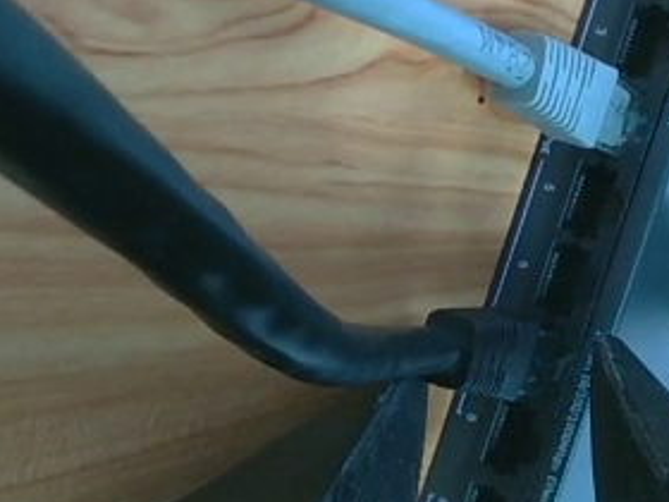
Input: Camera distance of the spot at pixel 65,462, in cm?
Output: 10.4
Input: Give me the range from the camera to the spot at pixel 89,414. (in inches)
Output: 4.1
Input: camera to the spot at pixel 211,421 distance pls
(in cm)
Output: 11.9
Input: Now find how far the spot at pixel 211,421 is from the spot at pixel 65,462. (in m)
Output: 0.020
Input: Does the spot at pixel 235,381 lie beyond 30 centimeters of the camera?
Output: no
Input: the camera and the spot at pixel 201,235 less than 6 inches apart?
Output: yes
